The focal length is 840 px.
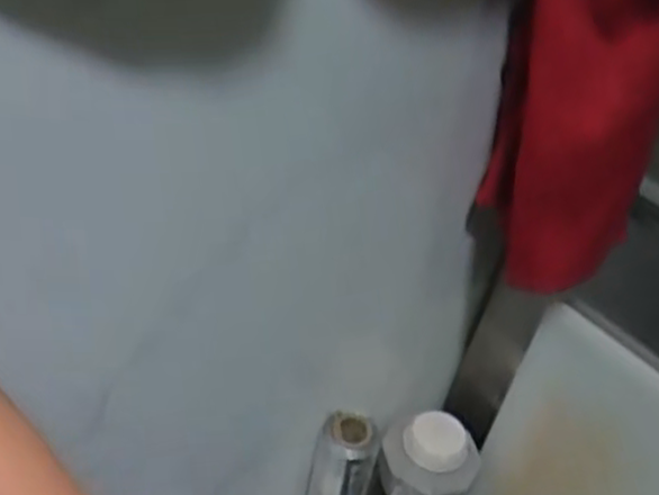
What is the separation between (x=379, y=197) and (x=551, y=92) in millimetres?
205

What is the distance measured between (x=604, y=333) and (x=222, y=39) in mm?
615

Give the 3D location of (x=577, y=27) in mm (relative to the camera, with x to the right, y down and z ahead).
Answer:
(208, -184, 713)

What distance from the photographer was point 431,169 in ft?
2.86

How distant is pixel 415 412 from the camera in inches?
46.20

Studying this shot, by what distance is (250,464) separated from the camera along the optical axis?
3.894 feet

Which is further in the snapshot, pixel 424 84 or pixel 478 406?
pixel 478 406

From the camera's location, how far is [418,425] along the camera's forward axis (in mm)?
1165

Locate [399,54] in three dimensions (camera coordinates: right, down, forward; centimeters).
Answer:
(6.0, -16.5, 72.9)

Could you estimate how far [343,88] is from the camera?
0.72 meters

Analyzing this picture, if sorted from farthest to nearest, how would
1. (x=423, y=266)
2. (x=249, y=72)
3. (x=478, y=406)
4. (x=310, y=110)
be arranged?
(x=478, y=406)
(x=423, y=266)
(x=310, y=110)
(x=249, y=72)

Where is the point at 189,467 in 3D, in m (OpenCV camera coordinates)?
(-0.200, 0.315, 1.196)

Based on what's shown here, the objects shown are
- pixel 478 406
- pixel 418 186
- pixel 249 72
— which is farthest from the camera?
pixel 478 406

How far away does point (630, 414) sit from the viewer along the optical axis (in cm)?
99.0

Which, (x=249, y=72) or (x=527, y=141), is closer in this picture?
(x=249, y=72)

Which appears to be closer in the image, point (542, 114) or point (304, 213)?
point (542, 114)

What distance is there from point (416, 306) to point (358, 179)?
25.1cm

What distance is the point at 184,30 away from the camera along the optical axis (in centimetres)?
60.4

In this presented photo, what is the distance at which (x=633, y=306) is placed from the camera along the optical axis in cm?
99.5

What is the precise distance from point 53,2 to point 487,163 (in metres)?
0.53

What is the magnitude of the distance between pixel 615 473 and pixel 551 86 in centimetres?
52.1

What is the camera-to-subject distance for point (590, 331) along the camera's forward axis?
3.271 ft

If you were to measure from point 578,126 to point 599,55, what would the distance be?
7.5 centimetres
